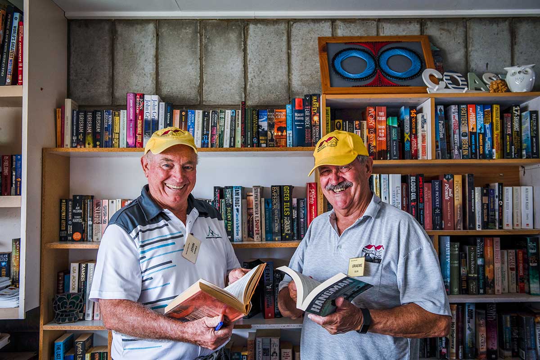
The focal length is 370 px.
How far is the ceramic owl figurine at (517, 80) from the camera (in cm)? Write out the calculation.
Endpoints: (505, 78), (535, 78)
True size ≈ 18.1 cm
Size in the image = 535 - 505 = 30 px
Distance = focal length * true size / size in the image = 370 * 18.1 / 30 = 223.2 cm
